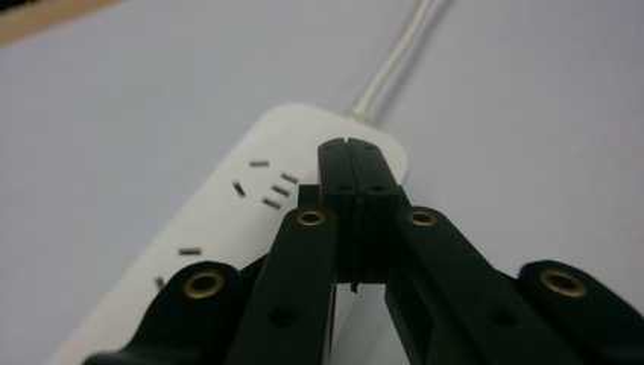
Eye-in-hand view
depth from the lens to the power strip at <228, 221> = 11.5cm
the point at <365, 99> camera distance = 17.5cm
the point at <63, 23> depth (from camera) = 24.9cm
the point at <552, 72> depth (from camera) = 21.3cm
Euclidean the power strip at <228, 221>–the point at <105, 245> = 7.2cm
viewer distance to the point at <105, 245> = 14.5cm
